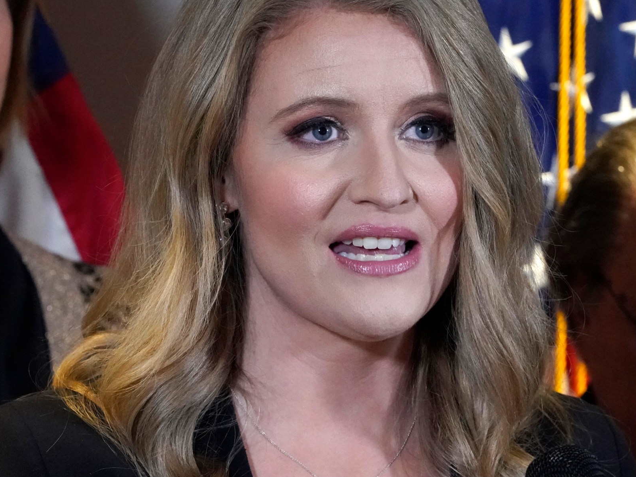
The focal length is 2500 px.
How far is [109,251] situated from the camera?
5528 mm

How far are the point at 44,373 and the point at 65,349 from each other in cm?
8

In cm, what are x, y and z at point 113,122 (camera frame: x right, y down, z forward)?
(-46, -26, 562)

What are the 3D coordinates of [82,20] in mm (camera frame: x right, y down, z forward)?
(-517, -479, 5486)

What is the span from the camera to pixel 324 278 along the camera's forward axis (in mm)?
3082

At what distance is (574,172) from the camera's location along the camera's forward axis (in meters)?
4.30

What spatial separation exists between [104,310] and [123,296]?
127mm

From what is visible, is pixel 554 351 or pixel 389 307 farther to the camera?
pixel 554 351

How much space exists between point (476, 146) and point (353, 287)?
0.90ft

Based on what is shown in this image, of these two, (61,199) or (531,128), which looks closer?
(531,128)

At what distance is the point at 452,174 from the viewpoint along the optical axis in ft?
10.5

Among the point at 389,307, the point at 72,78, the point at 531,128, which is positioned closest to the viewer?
the point at 389,307

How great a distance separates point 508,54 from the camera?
443cm

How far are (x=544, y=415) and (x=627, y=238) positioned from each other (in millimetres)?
594

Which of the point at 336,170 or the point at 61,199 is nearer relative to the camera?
the point at 336,170

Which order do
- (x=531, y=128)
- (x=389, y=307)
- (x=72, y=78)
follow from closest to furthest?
(x=389, y=307)
(x=531, y=128)
(x=72, y=78)

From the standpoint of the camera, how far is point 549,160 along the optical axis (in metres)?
4.34

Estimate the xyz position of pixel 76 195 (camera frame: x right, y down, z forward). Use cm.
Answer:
(-52, -9, 542)

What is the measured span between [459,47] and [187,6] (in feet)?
1.27

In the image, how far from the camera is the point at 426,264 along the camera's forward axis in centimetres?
315

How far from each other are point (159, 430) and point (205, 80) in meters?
0.45

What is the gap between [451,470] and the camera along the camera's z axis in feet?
11.1

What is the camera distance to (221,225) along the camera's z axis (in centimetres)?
333
